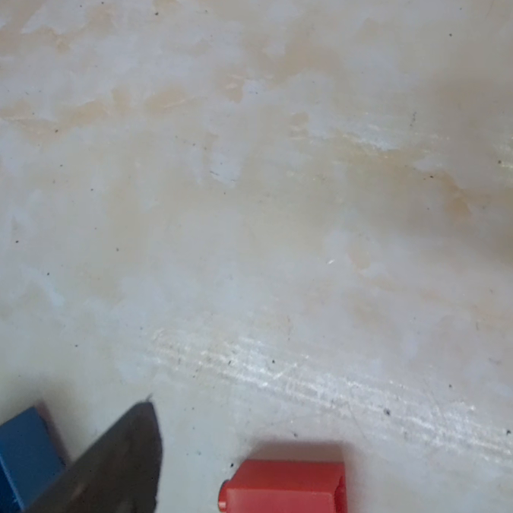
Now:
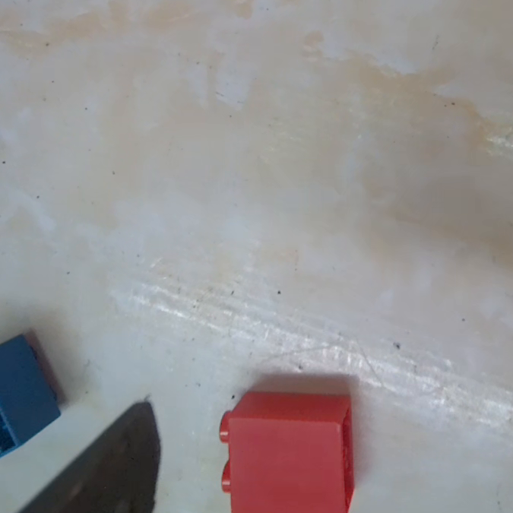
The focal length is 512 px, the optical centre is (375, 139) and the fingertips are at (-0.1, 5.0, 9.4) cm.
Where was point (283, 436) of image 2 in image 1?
[279, 505]
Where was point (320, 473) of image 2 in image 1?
out of view
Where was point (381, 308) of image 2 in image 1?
[370, 375]
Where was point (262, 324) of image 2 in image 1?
[258, 392]
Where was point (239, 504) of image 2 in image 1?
out of view
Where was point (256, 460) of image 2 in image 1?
out of view
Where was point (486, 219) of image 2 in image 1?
[467, 286]
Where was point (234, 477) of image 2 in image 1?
out of view
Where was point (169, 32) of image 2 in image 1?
[167, 116]
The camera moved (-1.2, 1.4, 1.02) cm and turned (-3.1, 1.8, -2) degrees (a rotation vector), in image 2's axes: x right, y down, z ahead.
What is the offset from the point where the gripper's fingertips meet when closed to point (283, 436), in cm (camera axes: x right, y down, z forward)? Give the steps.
In image 1: (279, 505)
Lens distortion: small
Corrected for the turn = (279, 505) rotated by (3.1, -1.8, 2) degrees = (254, 463)
Parallax in x = 254 - 283 = -29 px
Pixels from centre = 254 - 375 = -121 px
Depth = (focal length * move right - pixels from centre * move ahead) / parallax = (512 * (-1.2) - (-121) * 1.02) / (-29) = (-614.4 - (-123.42)) / (-29) = -490.98 / (-29) = 16.9 cm
Right of the camera: about -3.1 cm
Down from the camera: about 9.2 cm
From the fingertips = (right, down, depth) - fingertips = (-3.1, 9.2, 16.9) - (-0.1, 5.0, 9.4) = (-3.0, 4.2, 7.5) cm
Between the fingers? no
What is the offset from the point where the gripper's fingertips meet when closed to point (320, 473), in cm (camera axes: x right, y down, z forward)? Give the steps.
In image 1: out of view, so can't triangulate
Depth by eye: about 16.2 cm
Right of the camera: about -1.8 cm
Down from the camera: about 9.9 cm
From the fingertips = (right, down, depth) - fingertips = (-1.8, 9.9, 16.2) - (-0.1, 5.0, 9.4) = (-1.7, 4.9, 6.8) cm
Between the fingers? no
